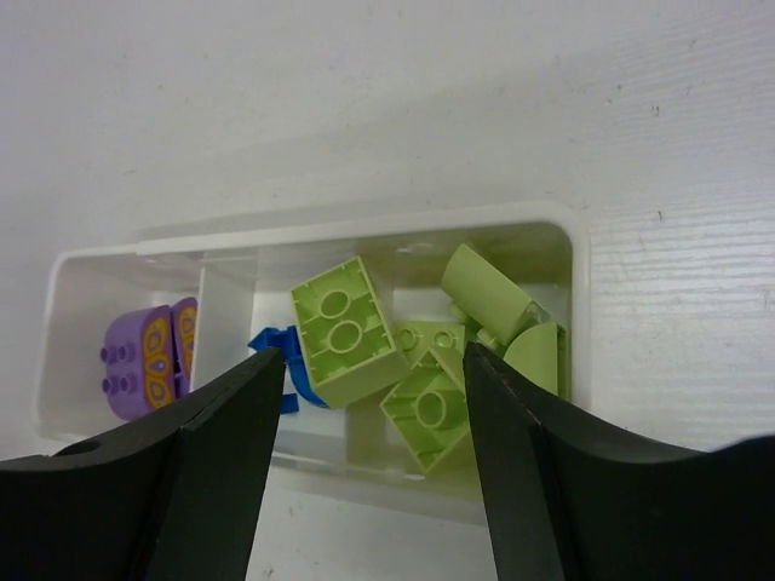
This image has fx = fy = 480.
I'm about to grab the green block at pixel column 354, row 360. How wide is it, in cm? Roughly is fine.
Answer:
3
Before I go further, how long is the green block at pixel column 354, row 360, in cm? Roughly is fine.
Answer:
5
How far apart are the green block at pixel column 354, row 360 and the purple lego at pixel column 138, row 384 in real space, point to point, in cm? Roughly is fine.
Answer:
14
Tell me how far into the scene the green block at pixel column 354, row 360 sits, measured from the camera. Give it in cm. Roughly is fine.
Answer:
16
